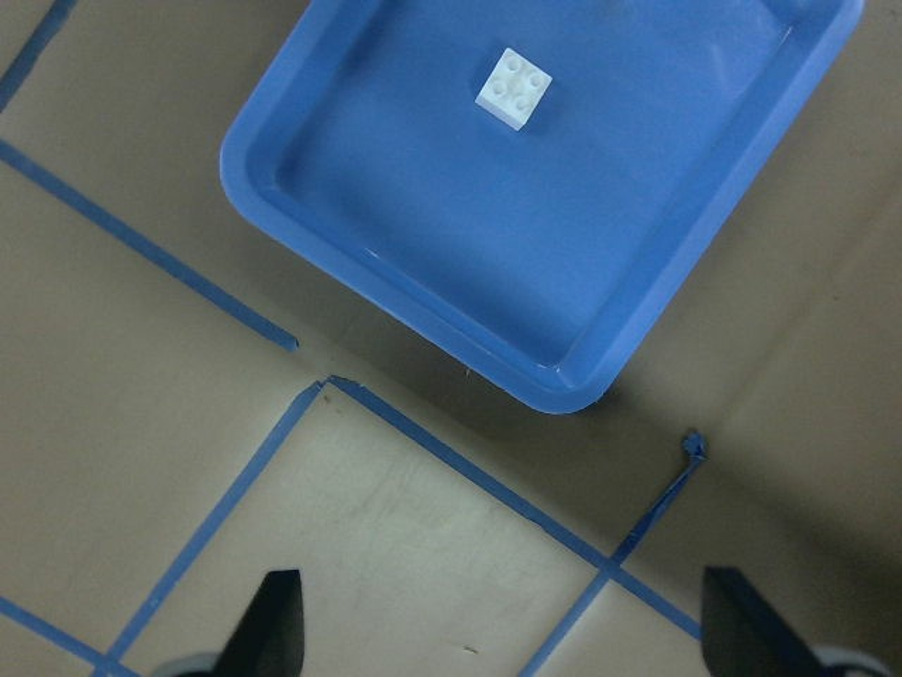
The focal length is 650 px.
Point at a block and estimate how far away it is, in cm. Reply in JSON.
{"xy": [512, 92], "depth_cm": 38.1}
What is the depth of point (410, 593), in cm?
44.1
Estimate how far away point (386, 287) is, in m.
0.379
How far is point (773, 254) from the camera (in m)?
0.437
